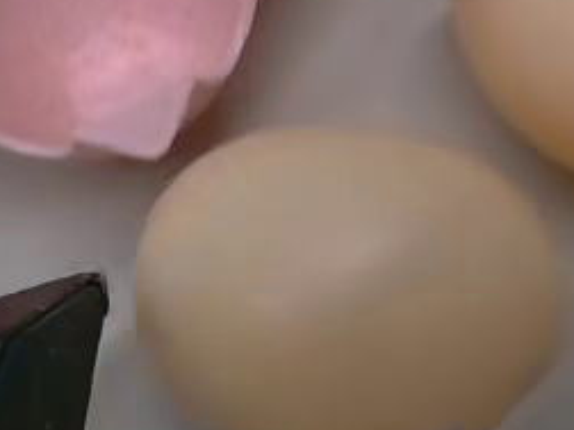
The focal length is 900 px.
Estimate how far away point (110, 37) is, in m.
0.129
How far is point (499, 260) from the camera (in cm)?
9.1
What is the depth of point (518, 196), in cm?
9.8
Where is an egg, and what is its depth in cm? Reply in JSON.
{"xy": [351, 292], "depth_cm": 8.5}
